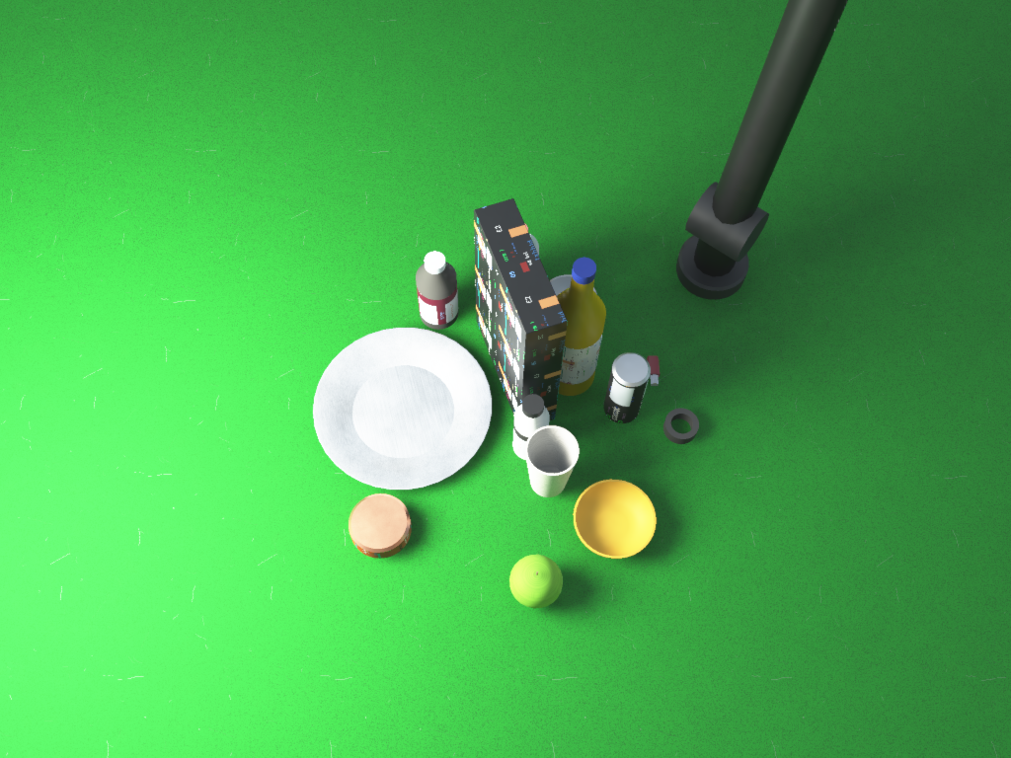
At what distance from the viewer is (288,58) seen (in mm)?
1936

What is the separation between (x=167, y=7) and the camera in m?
1.984

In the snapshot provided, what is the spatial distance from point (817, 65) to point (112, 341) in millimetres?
1081

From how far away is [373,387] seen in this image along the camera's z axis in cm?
165.9

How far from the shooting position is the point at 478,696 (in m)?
1.469

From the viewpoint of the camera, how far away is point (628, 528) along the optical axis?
1.568 meters

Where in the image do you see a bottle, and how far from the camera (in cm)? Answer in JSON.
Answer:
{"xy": [581, 329], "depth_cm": 148.5}

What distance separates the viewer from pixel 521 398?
5.032 feet

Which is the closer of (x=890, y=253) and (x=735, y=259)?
(x=735, y=259)

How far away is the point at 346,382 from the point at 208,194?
1.377 feet

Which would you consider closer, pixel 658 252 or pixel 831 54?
pixel 658 252

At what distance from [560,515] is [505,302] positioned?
0.337 metres

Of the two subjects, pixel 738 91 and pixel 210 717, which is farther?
pixel 738 91

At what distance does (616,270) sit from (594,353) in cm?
24.0

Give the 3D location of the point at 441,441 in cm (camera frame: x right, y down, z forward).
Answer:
(-9.2, 9.1, 162.2)

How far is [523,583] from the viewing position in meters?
1.473

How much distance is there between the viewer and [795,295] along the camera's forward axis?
5.714ft

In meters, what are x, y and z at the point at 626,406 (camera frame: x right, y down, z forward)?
(0.171, 0.038, 1.582)
